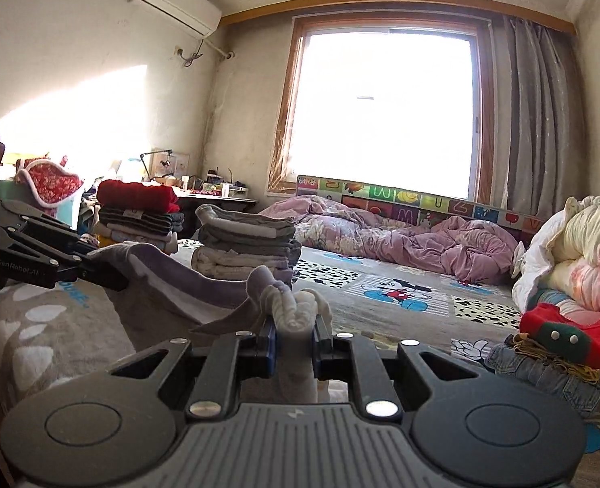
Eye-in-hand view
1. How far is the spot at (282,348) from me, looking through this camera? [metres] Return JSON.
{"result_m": 0.11}
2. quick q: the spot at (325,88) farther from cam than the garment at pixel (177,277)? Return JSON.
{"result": true}
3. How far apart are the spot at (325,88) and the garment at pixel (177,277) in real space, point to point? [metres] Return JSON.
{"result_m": 2.26}
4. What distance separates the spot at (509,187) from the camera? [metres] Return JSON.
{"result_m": 1.47}
